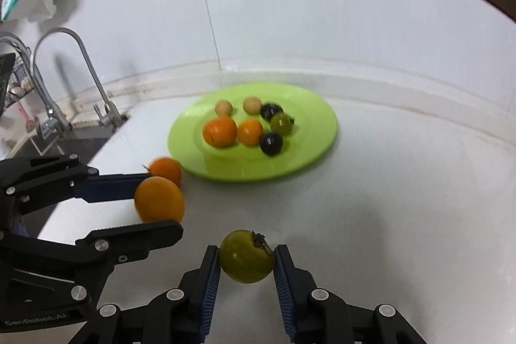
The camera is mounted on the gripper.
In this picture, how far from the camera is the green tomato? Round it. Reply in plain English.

It's roughly 10 centimeters from the lens.

